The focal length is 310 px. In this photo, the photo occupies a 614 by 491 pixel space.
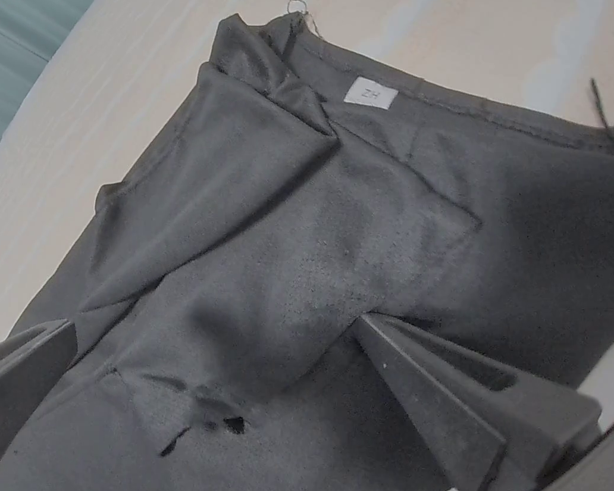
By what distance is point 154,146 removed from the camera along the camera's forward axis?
19.3 centimetres

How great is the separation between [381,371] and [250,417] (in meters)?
0.053

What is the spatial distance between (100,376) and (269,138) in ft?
0.556

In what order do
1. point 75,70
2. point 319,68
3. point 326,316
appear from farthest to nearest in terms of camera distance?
point 75,70 → point 319,68 → point 326,316

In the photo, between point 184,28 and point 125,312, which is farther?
point 184,28

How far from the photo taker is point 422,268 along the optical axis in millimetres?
103

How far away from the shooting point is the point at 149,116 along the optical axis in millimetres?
216

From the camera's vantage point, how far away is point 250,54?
15.1 cm

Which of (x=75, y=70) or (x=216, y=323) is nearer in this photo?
(x=216, y=323)

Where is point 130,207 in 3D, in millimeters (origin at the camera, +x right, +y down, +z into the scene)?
(-116, -22, 182)

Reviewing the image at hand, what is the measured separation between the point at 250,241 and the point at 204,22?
21.7cm

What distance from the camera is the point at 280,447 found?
0.359ft

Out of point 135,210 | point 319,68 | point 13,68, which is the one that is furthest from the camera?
point 13,68

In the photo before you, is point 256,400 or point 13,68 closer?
point 256,400

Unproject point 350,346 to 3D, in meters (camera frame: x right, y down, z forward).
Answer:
(0.016, 0.035, 0.113)

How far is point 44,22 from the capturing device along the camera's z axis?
801 mm

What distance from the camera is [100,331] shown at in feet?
0.545

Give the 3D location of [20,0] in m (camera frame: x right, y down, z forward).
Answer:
(-1.189, -1.032, 0.651)

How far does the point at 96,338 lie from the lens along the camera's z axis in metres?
0.168

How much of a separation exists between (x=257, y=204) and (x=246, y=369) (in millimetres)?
67

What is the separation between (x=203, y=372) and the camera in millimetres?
118

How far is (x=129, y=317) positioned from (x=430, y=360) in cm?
15.8

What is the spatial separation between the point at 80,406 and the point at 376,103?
24.7cm
